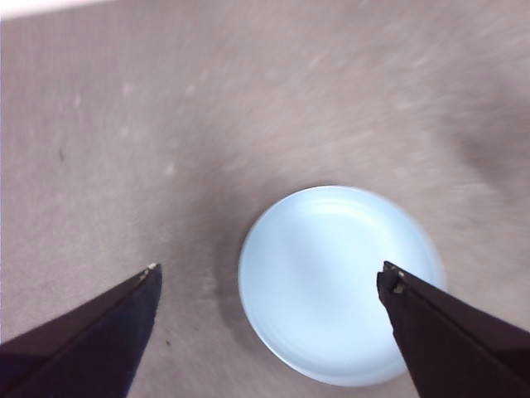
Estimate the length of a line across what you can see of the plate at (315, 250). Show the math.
True size ~ 20.4 cm
Opposite edges: (295, 368), (377, 194)
Size in the image = sqrt((377 - 295)**2 + (368 - 194)**2) = 192 px
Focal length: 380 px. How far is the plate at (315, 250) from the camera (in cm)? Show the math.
Depth = focal length * true size / size in the image = 380 * 20.4 / 192 = 40.4 cm
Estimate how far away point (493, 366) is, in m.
0.077
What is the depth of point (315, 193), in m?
0.416
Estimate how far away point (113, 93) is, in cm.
50.2
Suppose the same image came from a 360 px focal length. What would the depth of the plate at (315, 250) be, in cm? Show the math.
Depth = focal length * true size / size in the image = 360 * 20.4 / 192 = 38.2 cm
